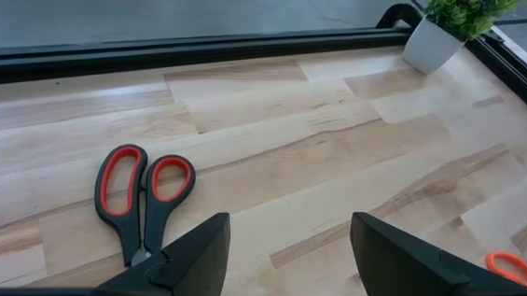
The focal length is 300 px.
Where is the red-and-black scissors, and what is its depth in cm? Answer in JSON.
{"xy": [123, 219], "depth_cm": 22.2}
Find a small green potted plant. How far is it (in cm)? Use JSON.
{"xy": [459, 19], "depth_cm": 39.8}
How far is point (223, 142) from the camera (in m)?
0.298
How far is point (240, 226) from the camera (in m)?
0.255
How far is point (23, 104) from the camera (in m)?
0.259
